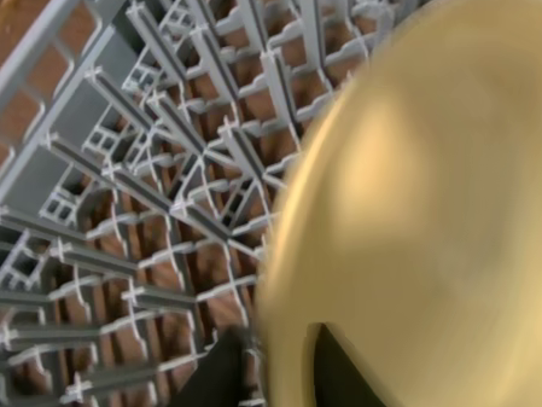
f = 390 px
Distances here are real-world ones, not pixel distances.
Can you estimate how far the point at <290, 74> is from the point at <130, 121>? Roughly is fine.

Around 13 centimetres.

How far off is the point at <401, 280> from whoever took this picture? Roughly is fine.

Around 13 centimetres.

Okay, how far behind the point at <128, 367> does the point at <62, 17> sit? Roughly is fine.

Around 4 centimetres.

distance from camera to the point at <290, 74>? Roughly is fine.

Around 32 centimetres.

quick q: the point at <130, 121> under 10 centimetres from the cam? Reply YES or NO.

NO.

